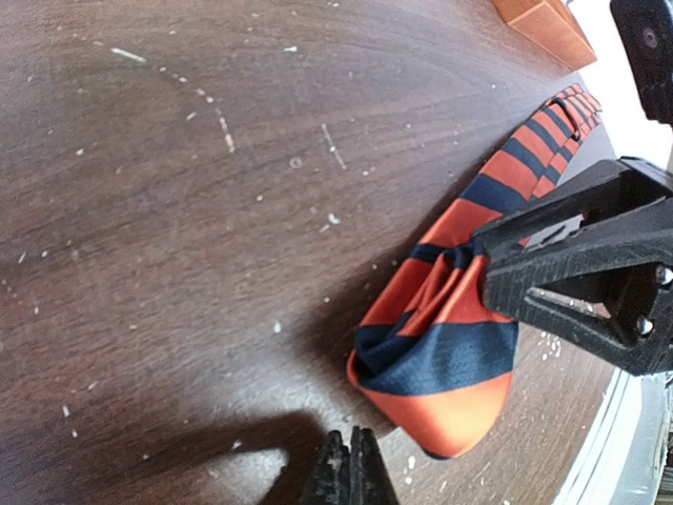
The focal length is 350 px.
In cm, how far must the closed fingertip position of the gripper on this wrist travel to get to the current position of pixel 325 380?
2.0

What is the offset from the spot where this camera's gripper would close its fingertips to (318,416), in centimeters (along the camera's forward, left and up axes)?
(0.4, 0.9, 0.7)

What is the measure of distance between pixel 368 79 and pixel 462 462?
0.168 meters

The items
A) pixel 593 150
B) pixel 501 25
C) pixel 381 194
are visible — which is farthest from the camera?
pixel 593 150

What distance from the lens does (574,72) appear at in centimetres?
43.7

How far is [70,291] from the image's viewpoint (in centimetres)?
6.7

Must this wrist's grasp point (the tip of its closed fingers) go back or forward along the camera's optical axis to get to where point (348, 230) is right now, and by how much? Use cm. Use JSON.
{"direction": "forward", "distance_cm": 2.3}

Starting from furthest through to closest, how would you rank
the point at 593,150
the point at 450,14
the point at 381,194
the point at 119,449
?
the point at 593,150
the point at 450,14
the point at 381,194
the point at 119,449

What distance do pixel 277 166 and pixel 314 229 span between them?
23mm

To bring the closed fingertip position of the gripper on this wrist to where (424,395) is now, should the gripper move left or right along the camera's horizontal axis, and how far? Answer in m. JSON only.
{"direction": "right", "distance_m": 0.019}

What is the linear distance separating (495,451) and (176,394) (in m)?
0.142

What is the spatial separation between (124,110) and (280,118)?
0.165 ft

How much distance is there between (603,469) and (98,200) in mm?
396

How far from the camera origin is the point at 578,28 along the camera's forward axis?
1.234 feet

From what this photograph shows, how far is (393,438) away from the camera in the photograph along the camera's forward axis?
0.111m

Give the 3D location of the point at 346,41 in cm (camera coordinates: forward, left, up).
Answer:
(13.6, 0.0, 9.8)

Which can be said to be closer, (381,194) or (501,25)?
(381,194)

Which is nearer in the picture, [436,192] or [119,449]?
[119,449]

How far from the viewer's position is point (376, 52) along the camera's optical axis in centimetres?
14.6

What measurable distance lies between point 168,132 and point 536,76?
1.128 feet

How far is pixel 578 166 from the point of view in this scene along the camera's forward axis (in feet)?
0.956

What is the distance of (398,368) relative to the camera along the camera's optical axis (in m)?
0.087

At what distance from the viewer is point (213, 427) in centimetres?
8.0

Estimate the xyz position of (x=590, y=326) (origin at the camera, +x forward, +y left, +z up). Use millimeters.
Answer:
(104, -87, -23)

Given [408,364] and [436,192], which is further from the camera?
[436,192]

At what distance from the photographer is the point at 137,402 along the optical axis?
0.071m

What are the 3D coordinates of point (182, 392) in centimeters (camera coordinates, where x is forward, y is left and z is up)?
(7.8, 4.1, -3.3)
